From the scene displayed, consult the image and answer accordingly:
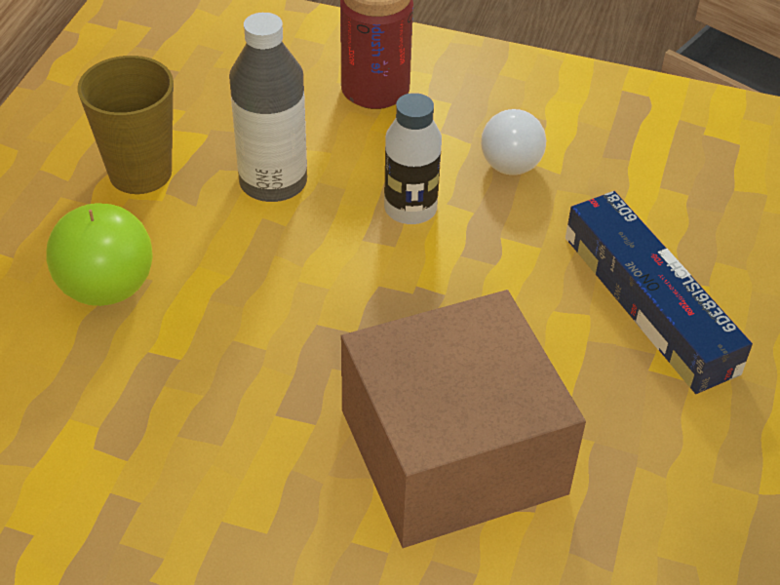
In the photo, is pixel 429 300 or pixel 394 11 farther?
pixel 394 11

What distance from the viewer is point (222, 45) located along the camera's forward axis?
1.23 metres

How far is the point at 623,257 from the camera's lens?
3.268ft

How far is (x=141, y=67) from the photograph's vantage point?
1.06 metres

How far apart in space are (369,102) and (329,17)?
0.15 meters

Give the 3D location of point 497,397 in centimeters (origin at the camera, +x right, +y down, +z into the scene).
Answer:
(7.1, 6.9, 83.8)

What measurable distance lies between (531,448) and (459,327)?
10.4cm

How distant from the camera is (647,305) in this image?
0.97 meters

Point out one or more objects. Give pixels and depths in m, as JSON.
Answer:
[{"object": "box", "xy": [657, 292], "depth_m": 0.972}, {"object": "cup", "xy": [135, 134], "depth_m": 1.030}]

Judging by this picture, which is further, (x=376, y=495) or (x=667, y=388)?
(x=667, y=388)

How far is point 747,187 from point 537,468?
0.40 m

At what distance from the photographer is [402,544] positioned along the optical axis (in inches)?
33.75

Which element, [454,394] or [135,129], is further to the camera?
[135,129]

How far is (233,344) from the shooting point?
0.98 metres

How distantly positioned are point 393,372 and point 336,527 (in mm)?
117

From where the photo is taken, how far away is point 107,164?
1.07 m

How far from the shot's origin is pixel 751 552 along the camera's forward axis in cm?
86.4

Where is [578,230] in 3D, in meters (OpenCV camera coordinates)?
(0.155, -0.051, 1.037)
